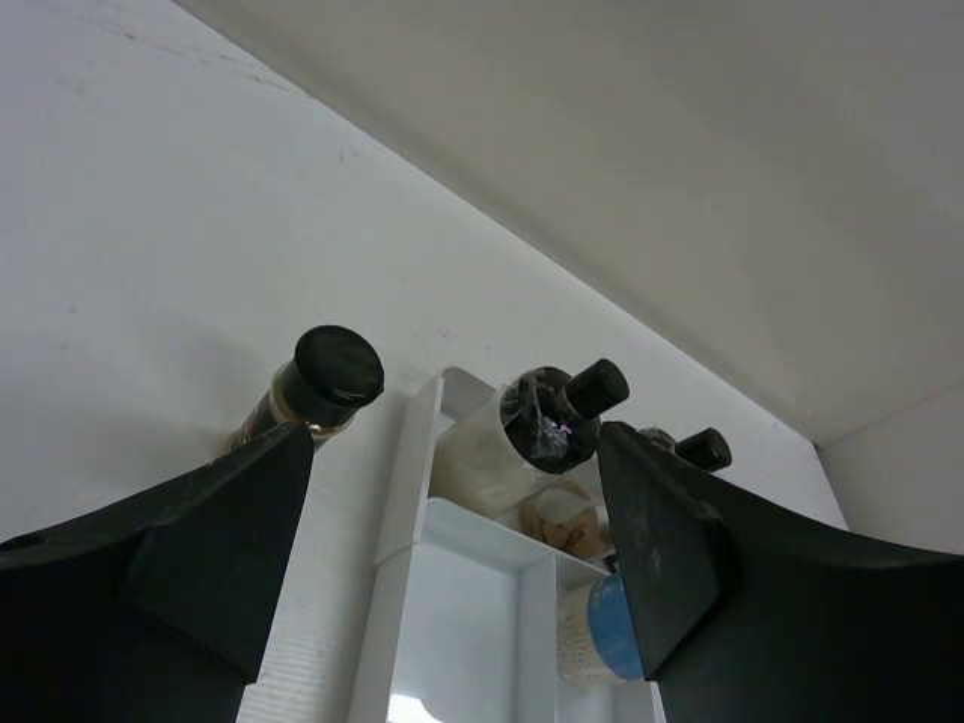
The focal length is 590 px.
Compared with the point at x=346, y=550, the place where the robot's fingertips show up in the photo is higher.
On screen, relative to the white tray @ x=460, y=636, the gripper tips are higher.
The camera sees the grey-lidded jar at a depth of 9.5 inches.
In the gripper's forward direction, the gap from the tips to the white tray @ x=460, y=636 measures 0.5 inches.
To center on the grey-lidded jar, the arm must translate left.
